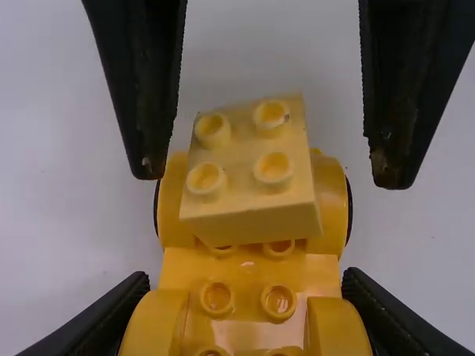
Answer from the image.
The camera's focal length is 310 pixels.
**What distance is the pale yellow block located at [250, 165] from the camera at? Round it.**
3 in, roughly.

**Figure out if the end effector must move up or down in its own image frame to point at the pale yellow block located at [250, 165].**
I'd say up.

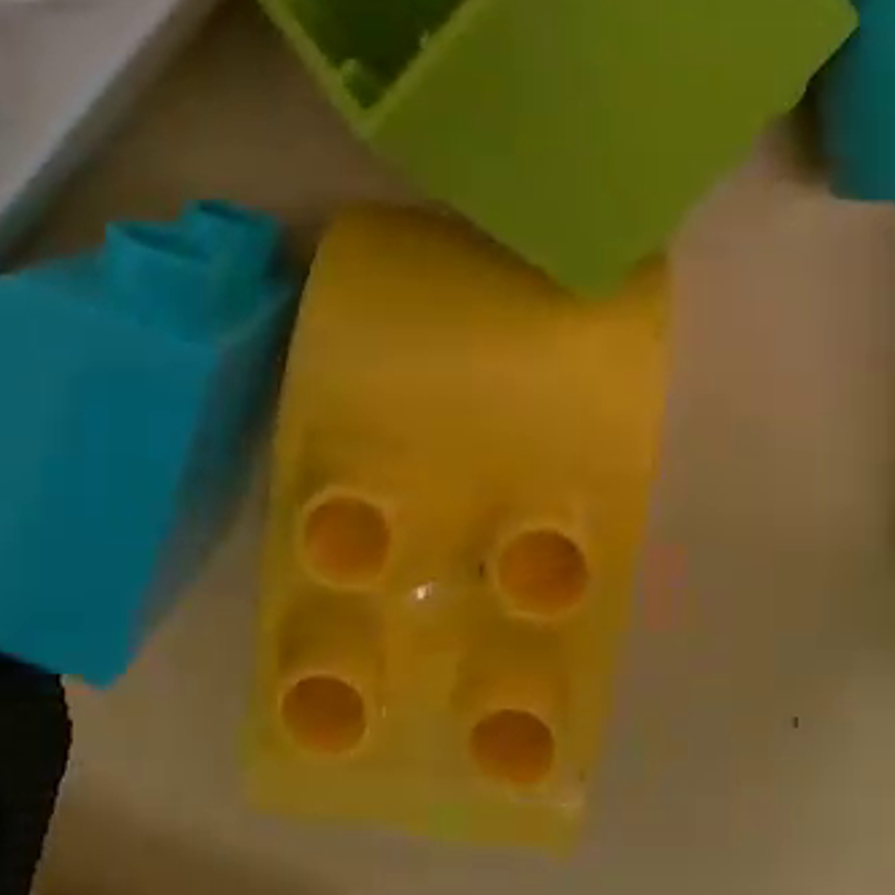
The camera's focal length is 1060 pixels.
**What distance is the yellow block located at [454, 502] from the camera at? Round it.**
3 in, roughly.

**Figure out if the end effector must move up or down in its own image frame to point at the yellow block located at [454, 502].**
I'd say up.

